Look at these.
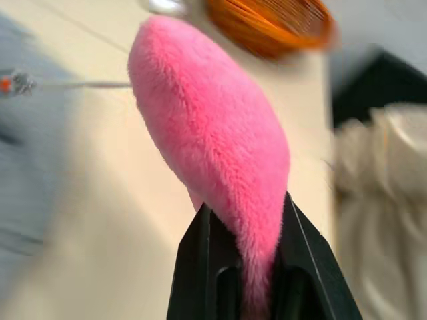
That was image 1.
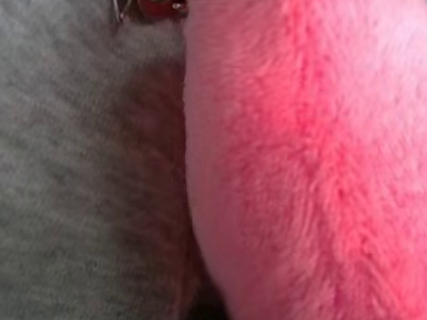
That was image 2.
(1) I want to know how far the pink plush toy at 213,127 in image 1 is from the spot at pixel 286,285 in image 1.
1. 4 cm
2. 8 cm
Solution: 1. 4 cm
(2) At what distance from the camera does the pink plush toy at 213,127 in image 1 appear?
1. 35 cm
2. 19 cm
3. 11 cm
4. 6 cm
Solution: 4. 6 cm
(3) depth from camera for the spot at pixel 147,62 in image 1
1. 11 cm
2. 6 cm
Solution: 2. 6 cm
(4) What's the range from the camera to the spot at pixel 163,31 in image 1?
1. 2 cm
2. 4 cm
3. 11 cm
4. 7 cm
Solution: 4. 7 cm
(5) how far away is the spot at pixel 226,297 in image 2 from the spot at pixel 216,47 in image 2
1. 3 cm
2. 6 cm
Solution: 1. 3 cm
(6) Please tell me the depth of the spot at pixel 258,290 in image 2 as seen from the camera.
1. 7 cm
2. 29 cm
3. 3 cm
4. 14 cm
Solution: 1. 7 cm
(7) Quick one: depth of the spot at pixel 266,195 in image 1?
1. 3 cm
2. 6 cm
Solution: 2. 6 cm
